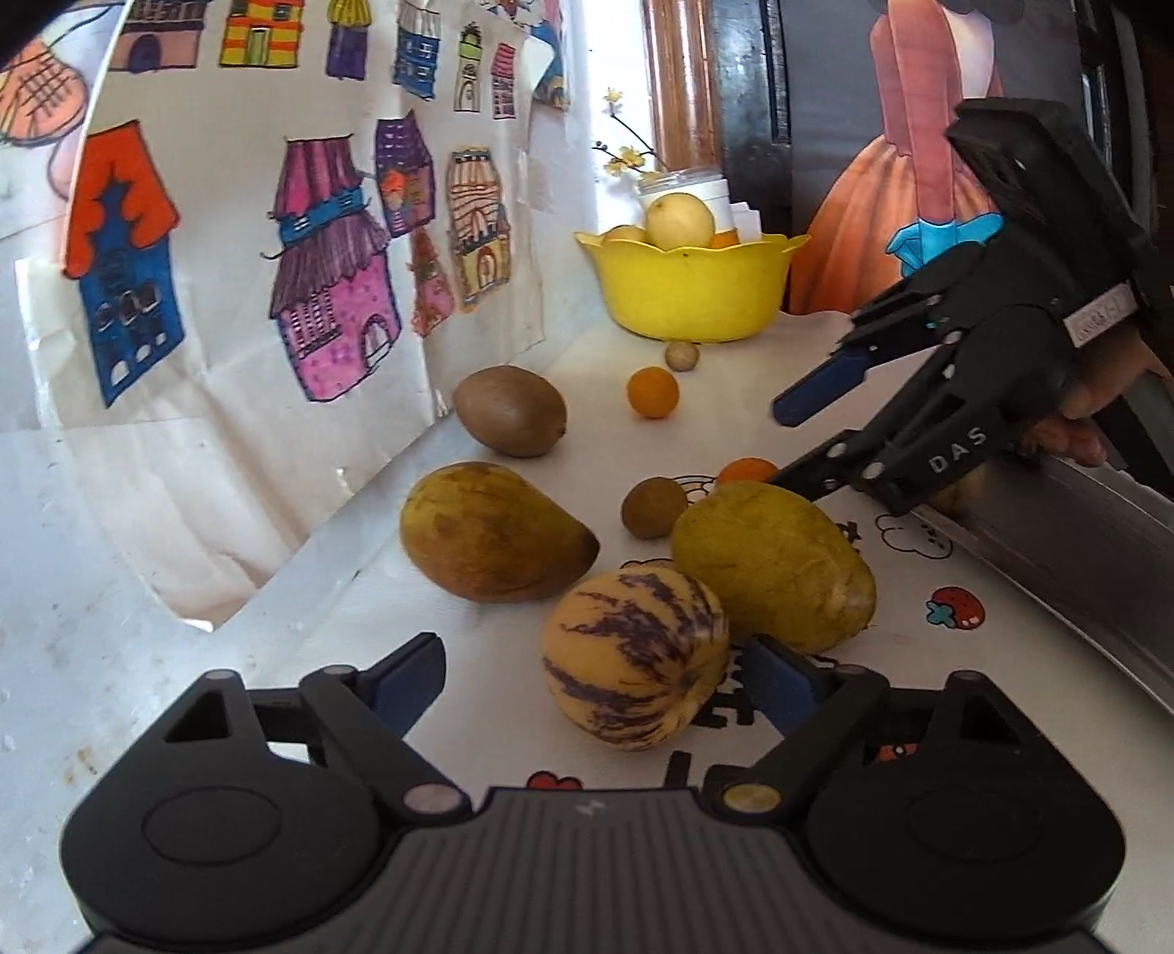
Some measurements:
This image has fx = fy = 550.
Q1. Is the width of the kiwi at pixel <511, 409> smaller than 4cm?
A: No
B: Yes
A1. A: No

Q2. Is the striped yellow-and-purple melon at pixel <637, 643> too wide for the jaws at an opening of 7.2cm?
A: No
B: Yes
A2. A: No

Q3. Toward the kiwi: must the yellow bowl at pixel <698, 296> shift left or right in the frame?
A: right
B: left
A3. B: left

Q4. For reaching the striped yellow-and-purple melon, does the kiwi go up or down in the picture?
A: down
B: up
A4. A: down

Q5. Which vertical direction in the frame gets the striped yellow-and-purple melon over to the yellow bowl at pixel <698, 296>?
A: down
B: up
A5. B: up

Q6. For the striped yellow-and-purple melon to reach the yellow bowl at pixel <698, 296>, which depth direction relative to the camera is needed: farther or closer?
A: closer
B: farther
A6. B: farther

Q7. So to get the kiwi to the striped yellow-and-purple melon, are we moving it closer to the camera or farther from the camera?
A: farther
B: closer
A7. B: closer

